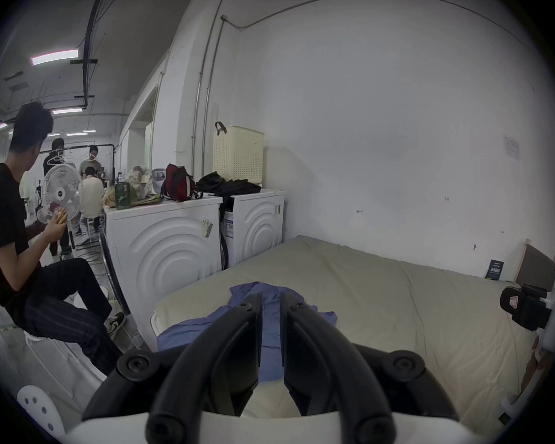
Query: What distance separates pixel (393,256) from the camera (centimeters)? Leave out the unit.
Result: 109.6
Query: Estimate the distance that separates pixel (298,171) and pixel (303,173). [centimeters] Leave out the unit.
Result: 5.0
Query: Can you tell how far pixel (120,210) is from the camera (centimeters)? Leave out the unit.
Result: 47.3
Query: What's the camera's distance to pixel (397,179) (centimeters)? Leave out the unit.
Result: 101.2
